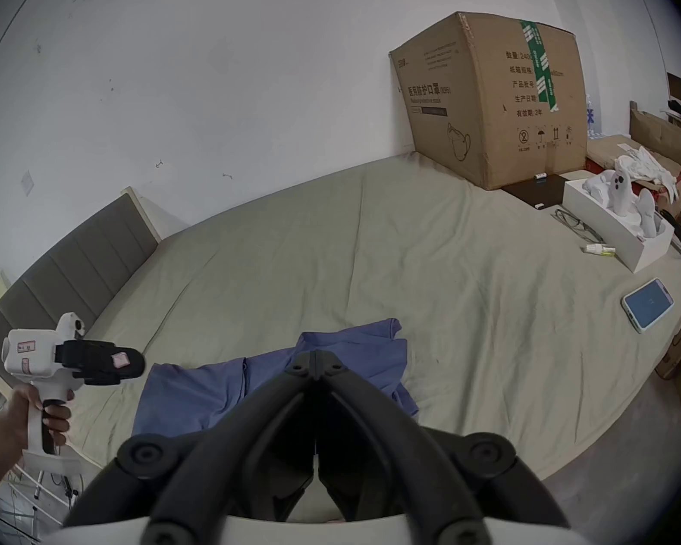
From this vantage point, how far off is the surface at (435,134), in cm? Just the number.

79.6

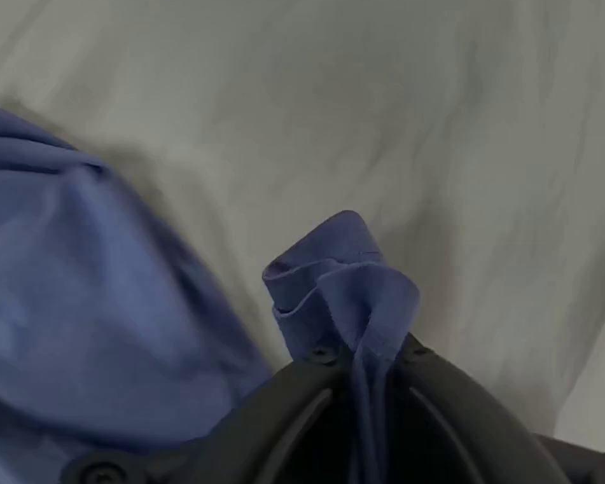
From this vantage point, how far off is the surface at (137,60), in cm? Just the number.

19.0

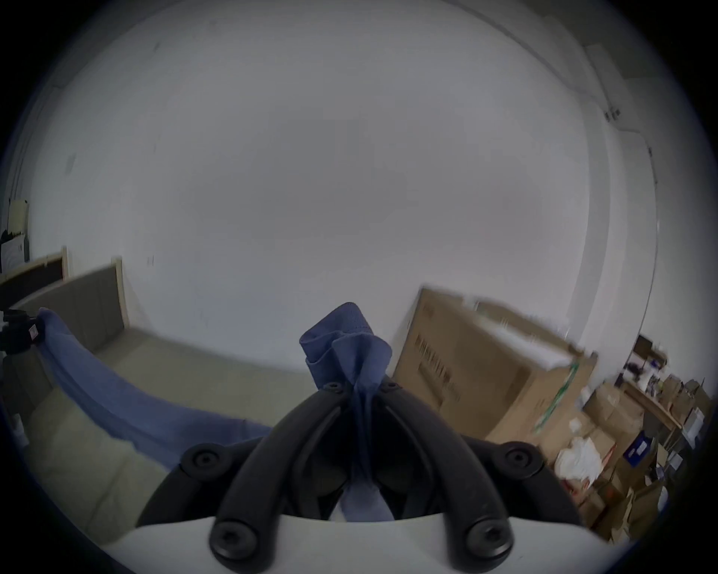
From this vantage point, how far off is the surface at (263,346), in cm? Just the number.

86.6

